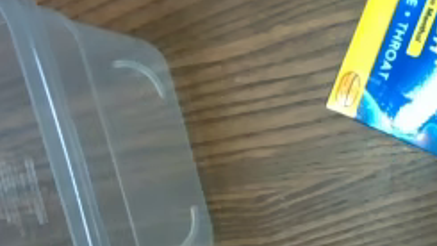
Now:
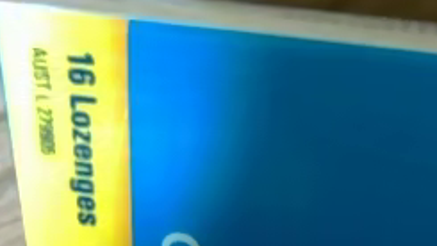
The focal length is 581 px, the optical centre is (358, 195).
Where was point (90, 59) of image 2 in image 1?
out of view
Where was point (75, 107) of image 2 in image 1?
out of view
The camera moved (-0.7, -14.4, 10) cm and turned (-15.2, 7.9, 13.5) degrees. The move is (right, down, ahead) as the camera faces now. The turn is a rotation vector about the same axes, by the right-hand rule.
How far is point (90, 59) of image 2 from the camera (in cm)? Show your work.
Match in image 1: out of view, so can't triangulate
Depth by eye ~ 5.1 cm
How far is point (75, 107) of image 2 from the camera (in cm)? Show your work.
Match in image 1: out of view, so can't triangulate
Depth by eye ~ 5.2 cm
